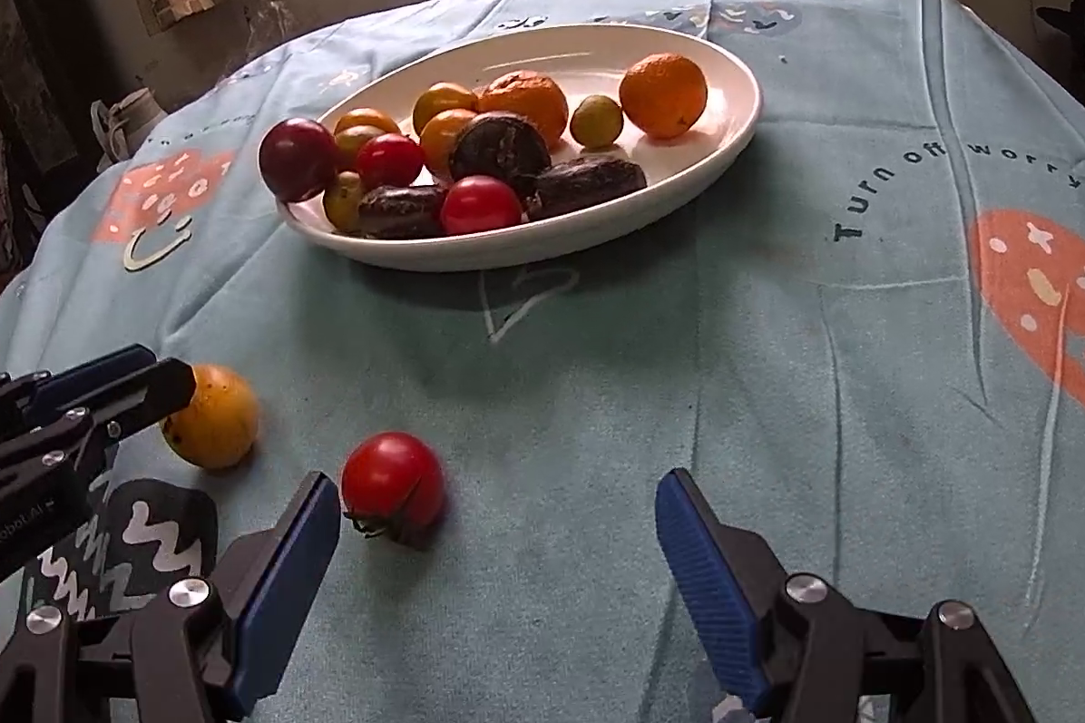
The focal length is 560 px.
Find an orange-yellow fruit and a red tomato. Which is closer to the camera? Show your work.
Orange-yellow fruit: at (214, 430), depth ~ 17.6 cm
Red tomato: at (481, 204), depth ~ 20.7 cm
Comparison: 17.6 < 20.7
Answer: orange-yellow fruit
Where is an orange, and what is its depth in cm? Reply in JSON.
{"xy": [662, 93], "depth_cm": 23.7}
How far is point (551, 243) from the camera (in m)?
0.188
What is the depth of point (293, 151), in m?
0.230
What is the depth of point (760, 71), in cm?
27.9
